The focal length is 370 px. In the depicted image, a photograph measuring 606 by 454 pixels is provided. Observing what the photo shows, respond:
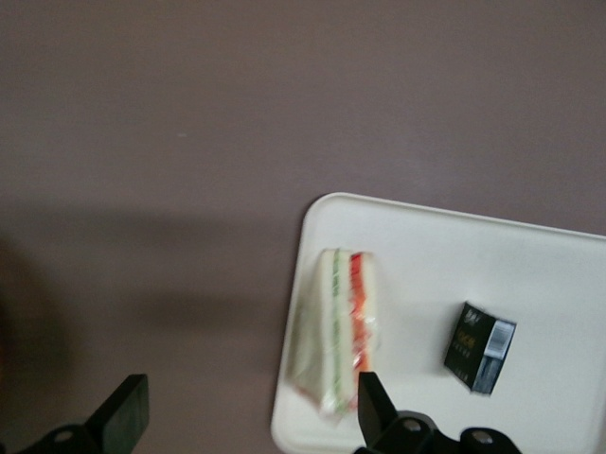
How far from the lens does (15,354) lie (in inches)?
13.27

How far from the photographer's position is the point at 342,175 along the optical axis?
0.358 m

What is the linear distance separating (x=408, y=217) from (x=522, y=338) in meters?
0.185

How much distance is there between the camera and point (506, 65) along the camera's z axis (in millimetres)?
367

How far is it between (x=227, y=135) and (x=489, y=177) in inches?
10.41

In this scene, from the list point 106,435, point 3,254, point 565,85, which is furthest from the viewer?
point 565,85

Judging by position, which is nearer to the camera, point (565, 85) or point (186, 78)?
point (186, 78)

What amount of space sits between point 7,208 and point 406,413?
0.375 m

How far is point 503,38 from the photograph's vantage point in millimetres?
364

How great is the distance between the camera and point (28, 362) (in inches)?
13.35

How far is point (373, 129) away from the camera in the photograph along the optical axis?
0.357 meters

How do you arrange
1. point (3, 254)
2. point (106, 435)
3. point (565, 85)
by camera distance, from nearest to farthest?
point (106, 435), point (3, 254), point (565, 85)

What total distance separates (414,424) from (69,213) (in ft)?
1.126

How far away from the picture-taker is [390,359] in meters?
0.378

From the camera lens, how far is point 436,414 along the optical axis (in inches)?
15.32

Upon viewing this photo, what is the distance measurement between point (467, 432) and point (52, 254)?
361 millimetres

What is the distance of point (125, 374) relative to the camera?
350mm

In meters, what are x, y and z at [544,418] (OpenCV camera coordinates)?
(0.264, 0.206, 0.404)

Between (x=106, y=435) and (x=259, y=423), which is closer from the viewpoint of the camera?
(x=106, y=435)

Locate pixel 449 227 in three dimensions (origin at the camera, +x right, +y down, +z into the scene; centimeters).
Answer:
(14.6, -0.5, 37.3)

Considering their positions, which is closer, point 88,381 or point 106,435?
point 106,435

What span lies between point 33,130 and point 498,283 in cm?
47.1

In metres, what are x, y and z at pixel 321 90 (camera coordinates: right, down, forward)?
(0.015, -0.135, 0.349)
